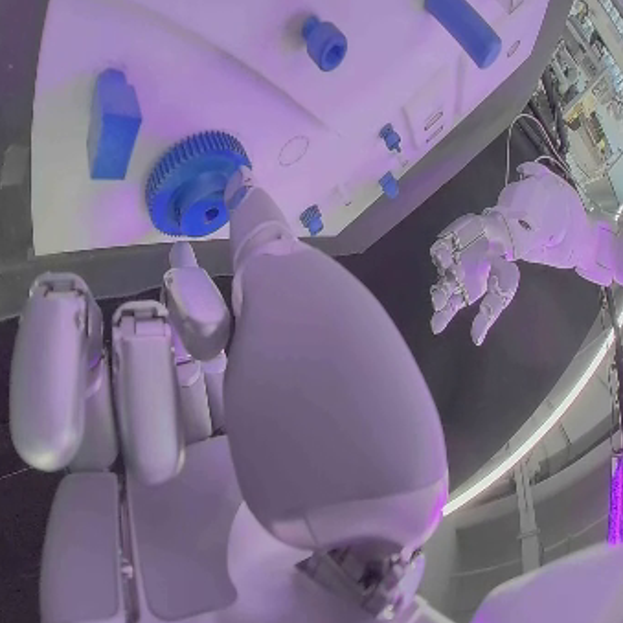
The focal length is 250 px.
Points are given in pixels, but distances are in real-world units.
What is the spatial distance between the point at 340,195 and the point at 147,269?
0.699 feet

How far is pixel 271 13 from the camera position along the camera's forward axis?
0.06 meters

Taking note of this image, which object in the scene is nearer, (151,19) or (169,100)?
(151,19)

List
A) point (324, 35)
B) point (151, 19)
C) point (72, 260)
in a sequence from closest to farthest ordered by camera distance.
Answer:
point (151, 19)
point (324, 35)
point (72, 260)

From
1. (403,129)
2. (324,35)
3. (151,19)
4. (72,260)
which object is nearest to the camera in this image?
(151,19)

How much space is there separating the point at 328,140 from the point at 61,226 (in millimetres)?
178

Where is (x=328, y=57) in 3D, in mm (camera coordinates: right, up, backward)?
(10, 72, -71)

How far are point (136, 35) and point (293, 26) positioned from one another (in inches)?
2.22

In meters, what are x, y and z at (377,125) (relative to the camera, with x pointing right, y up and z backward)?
(0.061, 0.122, -0.186)

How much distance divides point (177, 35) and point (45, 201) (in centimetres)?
8.2

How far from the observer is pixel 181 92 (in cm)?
7.3

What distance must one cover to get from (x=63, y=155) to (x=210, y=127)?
68 mm

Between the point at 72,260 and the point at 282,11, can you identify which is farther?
the point at 72,260

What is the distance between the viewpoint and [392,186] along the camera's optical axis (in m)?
0.30

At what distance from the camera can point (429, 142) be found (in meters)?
0.27

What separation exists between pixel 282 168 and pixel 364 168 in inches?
4.78

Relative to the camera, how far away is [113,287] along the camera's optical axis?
15.4 cm

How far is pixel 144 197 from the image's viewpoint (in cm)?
10.5

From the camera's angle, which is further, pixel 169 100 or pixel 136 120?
pixel 169 100

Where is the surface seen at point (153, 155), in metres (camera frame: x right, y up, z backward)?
(-0.071, 0.058, -0.089)

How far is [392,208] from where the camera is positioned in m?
0.49

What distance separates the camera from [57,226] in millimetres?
76

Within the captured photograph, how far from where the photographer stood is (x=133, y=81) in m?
0.06
